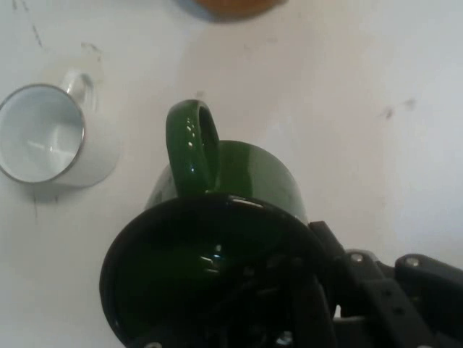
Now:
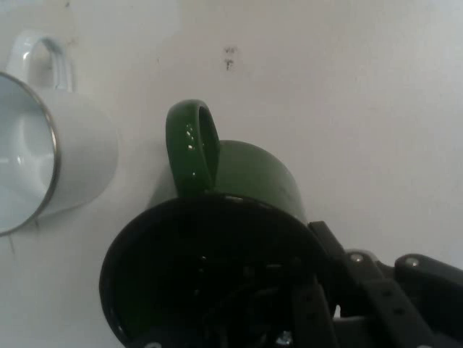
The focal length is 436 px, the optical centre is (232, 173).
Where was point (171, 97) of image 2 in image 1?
[158, 120]
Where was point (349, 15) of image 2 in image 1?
[274, 81]
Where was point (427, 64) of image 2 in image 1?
[318, 114]
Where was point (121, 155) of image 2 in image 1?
[120, 155]
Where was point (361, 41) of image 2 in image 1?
[280, 97]
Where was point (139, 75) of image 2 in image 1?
[140, 105]
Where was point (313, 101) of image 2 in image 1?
[248, 130]
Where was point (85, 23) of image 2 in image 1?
[110, 70]
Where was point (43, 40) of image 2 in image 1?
[82, 76]
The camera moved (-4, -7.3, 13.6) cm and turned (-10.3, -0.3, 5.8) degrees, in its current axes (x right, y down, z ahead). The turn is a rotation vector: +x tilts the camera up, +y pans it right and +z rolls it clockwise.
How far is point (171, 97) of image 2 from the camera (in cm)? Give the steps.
In image 1: (158, 120)
Lens distortion: small
Without the rotation = (158, 120) rotated by (10.3, 0.3, -5.8) degrees = (148, 46)
Disparity in y = 46 - 97 = -51 px
Pixels from centre = 46 - 173 = -127 px
Depth = (focal length * move down - pixels from centre * move ahead) / disparity = (436 * (-7.3) - (-127) * 13.6) / (-51) = (-3182.8 - (-1727.2)) / (-51) = -1455.6 / (-51) = 28.5 cm
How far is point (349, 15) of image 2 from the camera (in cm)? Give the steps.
In image 1: (274, 81)
Lens distortion: small
Without the rotation = (274, 81) rotated by (10.3, 0.3, -5.8) degrees = (265, -9)
Disparity in x = 265 - 349 = -84 px
Pixels from centre = 265 - 232 = 33 px
Depth = (focal length * move right - pixels from centre * move ahead) / disparity = (436 * (-4) - 33 * 13.6) / (-84) = (-1744 - 448.8) / (-84) = -2192.8 / (-84) = 26.1 cm
